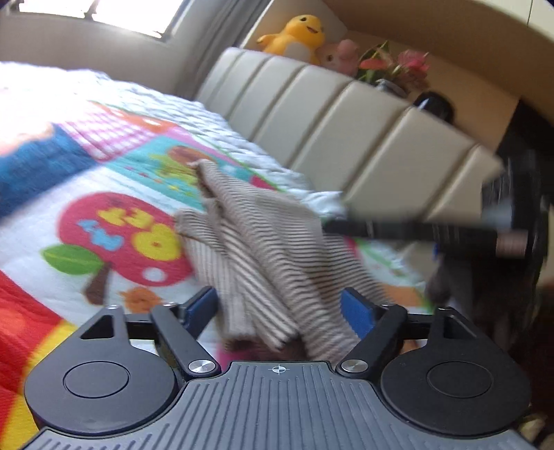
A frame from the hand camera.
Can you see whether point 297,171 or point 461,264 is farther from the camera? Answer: point 297,171
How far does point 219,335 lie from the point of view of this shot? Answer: roughly 15.2 centimeters
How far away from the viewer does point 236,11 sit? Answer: roughly 136.0 centimeters
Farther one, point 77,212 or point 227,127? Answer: point 227,127
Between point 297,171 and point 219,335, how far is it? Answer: roughly 58.3 centimeters
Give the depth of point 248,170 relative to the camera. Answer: roughly 47.2 centimeters
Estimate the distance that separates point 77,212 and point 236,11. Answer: roughly 196.5 centimeters
